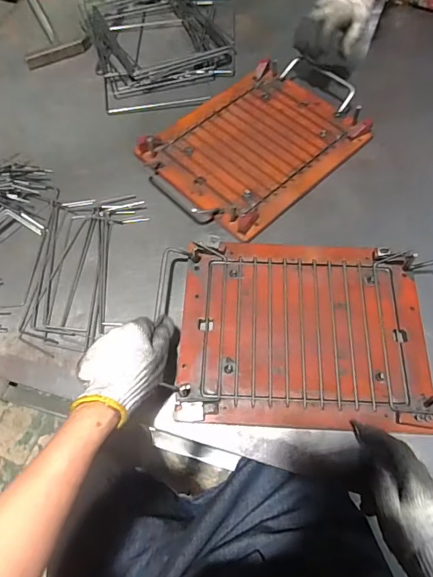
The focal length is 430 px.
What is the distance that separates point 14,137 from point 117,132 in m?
0.166

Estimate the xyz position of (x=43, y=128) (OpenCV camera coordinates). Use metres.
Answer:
(-0.288, -0.267, 0.718)

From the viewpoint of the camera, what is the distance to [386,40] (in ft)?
2.765

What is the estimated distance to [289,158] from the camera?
670 mm

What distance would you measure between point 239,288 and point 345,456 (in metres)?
0.237

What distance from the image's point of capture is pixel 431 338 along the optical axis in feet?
1.743

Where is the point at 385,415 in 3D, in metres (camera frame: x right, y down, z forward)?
(0.194, 0.146, 0.490)

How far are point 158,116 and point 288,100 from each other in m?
0.223

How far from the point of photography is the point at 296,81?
30.56 inches

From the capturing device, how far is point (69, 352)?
1.780ft

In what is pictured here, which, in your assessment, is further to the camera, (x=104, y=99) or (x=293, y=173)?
(x=104, y=99)

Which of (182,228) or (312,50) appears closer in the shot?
(182,228)

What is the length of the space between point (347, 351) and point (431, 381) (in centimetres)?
10.1

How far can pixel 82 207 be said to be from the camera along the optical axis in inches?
25.04

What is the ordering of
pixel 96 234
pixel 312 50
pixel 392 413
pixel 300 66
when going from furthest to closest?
pixel 300 66 > pixel 312 50 > pixel 96 234 > pixel 392 413

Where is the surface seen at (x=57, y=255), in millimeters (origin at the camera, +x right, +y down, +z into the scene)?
(-222, -46, 600)

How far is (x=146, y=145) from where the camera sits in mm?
651

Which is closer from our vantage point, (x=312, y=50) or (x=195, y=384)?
(x=195, y=384)

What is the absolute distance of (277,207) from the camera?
0.630 metres

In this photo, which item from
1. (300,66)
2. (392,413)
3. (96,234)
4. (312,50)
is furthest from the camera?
(300,66)

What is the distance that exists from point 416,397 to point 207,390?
0.244 m

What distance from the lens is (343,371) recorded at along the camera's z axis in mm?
514

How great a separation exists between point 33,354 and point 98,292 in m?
0.111
